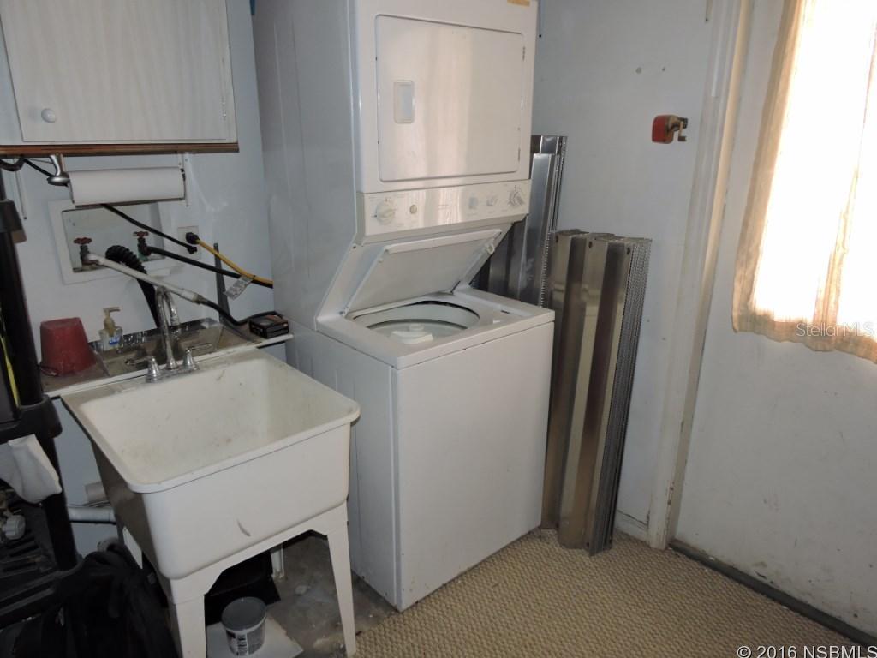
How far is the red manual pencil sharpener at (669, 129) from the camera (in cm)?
187.0
